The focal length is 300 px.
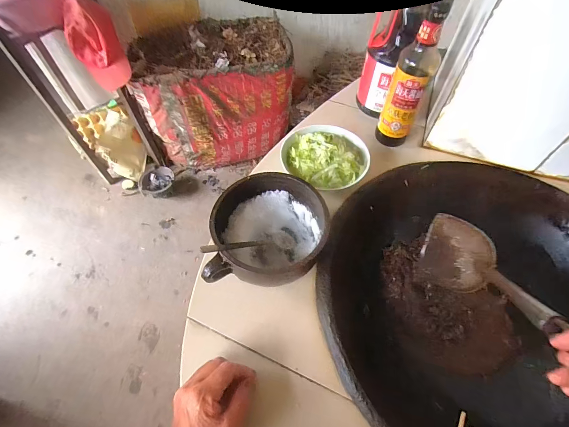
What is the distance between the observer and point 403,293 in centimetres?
52.0

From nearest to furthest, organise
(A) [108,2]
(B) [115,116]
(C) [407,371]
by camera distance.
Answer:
(C) [407,371] < (A) [108,2] < (B) [115,116]

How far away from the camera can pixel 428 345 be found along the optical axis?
49.5 cm

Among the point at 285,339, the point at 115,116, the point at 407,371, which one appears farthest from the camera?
the point at 115,116

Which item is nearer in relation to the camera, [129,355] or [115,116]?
[129,355]

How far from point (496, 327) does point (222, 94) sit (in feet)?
3.89

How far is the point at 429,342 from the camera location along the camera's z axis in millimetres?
497

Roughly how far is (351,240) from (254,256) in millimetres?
172

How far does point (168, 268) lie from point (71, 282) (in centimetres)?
38.9

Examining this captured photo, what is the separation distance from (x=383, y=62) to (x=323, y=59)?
1242mm

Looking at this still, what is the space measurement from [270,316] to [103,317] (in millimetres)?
1053

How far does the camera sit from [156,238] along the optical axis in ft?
4.50

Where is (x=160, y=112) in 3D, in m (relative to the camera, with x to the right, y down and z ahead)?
(-0.525, -0.428, 1.282)

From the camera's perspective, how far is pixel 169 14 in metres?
1.31

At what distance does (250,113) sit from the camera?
1345 millimetres

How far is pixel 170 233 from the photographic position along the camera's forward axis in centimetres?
139.1

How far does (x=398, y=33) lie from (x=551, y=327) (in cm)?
48.4

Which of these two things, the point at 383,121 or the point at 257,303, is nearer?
the point at 257,303

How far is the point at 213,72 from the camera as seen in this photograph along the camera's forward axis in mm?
1179

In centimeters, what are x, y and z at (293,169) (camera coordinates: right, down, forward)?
(1.5, -7.6, 52.2)

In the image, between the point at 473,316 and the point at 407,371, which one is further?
the point at 473,316

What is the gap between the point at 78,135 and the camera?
136.5 cm

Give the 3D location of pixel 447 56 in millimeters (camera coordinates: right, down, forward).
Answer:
(362, -349, 672)
